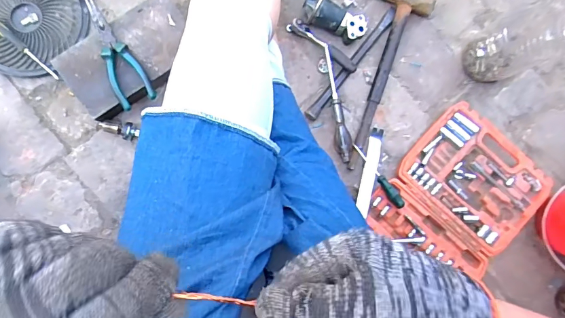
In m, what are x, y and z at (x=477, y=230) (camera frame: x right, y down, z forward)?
(0.358, 0.131, 0.733)

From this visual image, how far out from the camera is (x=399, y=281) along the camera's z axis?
7.69 inches

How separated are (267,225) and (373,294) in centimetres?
22.9

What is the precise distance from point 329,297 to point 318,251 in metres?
0.03

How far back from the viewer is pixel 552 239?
68.6 centimetres

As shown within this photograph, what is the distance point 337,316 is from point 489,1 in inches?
30.93

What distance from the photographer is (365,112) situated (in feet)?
2.44

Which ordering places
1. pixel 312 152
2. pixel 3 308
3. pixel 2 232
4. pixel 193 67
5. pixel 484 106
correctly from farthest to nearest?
pixel 484 106, pixel 312 152, pixel 193 67, pixel 2 232, pixel 3 308

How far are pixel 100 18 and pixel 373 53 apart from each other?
1.568 ft

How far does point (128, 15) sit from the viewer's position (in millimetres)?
663

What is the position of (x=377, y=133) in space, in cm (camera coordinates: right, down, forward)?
(17.6, -4.8, 74.6)

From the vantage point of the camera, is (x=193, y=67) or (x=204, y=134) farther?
(x=193, y=67)

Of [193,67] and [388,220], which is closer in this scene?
[193,67]

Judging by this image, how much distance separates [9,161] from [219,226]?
0.52 metres

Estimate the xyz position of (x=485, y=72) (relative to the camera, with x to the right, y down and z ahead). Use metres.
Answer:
(0.368, -0.156, 0.732)

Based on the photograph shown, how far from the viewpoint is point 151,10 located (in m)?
0.67

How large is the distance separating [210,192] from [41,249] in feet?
0.73

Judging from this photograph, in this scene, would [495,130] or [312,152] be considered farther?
[495,130]

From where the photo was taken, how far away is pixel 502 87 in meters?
0.77

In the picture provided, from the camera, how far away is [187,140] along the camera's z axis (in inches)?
15.34

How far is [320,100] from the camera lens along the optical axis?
0.73 metres

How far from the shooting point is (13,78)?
0.69 metres

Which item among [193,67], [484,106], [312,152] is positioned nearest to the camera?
[193,67]
